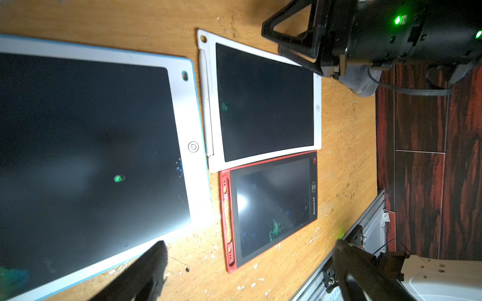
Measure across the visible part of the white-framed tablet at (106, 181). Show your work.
Real span ≈ 19.4 cm
Endpoints: (106, 48), (106, 270)
Span in the image = 270 - 48 = 222 px
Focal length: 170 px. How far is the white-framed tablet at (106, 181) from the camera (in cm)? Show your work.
Distance from the camera = focal length · real span / span in the image = 170 · 19.4 / 222 = 14.9 cm
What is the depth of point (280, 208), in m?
0.300
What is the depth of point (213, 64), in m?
0.211
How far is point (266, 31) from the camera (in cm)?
19.3
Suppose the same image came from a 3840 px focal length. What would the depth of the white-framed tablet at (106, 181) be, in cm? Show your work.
Distance from the camera = focal length · real span / span in the image = 3840 · 19.4 / 222 = 335.6 cm
